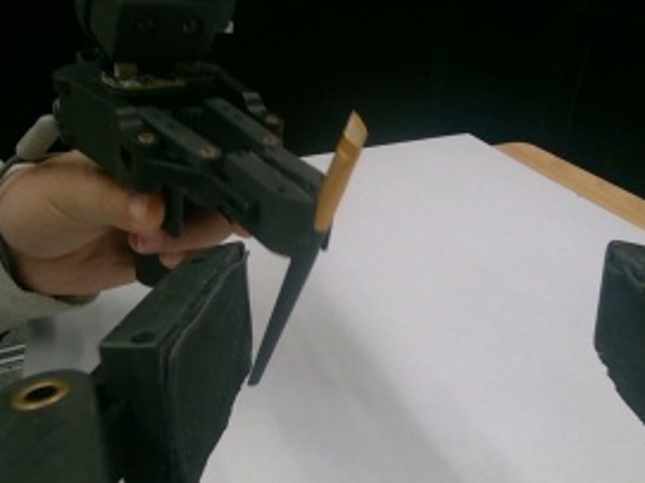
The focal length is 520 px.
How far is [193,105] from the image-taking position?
239mm

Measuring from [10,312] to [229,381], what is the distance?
25.1 cm

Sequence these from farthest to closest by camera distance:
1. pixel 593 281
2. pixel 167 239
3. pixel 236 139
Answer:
pixel 593 281
pixel 167 239
pixel 236 139

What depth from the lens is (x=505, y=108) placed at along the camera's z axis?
1479 mm

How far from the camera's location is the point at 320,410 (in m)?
0.287

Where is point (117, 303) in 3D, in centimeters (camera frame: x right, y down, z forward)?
(-13.9, 4.3, 37.3)

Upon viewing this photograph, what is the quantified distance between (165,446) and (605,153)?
1.677m

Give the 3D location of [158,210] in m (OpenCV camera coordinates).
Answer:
(-0.065, -0.012, 0.216)

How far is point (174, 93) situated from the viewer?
0.755ft

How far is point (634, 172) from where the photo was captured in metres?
1.461

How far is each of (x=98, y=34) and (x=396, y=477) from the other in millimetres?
238

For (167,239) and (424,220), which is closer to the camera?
(167,239)

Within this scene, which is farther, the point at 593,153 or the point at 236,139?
the point at 593,153

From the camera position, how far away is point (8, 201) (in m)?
0.256

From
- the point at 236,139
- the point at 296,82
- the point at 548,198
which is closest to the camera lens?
the point at 236,139

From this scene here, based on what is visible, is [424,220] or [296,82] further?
[296,82]

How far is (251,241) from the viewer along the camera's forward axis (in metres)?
0.442

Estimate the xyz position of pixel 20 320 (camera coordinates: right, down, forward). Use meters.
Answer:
(-0.164, 0.043, 0.302)

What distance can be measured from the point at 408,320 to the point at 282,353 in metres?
0.088

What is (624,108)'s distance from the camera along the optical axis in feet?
4.539

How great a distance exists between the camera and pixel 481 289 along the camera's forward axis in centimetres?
38.0

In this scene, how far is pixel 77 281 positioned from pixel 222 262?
0.752ft

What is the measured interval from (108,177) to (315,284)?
19.1 cm
